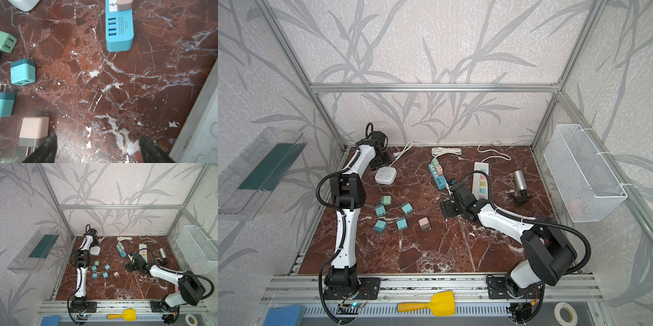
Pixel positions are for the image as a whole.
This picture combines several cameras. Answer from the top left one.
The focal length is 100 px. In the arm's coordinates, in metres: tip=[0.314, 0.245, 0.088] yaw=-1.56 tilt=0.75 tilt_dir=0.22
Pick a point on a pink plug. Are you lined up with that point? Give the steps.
Pink plug: pixel (33, 129)
Where the gripper would land if it went straight down: (104, 126)
Gap right in the image ≈ -0.120 m
Gap up in the image ≈ -0.003 m
Image right, in the arm's axes = (cos(yaw), sin(yaw)) = (cos(-1.56), sin(-1.56)) = (0.011, -1.000)
Image up, in the arm's axes = (-sin(yaw), cos(yaw)) = (1.000, 0.011)
Move = gap right × image right + gap up × image up = -0.120 × (0.011, -1.000) + (-0.003) × (1.000, 0.011) = (-0.004, 0.120) m
Goal = tip + move = (0.314, 0.245) + (-0.004, 0.120) = (0.310, 0.365) m
Distance to move = √((-0.004)² + 0.120²) = 0.120 m
Lined up (within 0.02 m)? 0.120 ≥ 0.02, so no
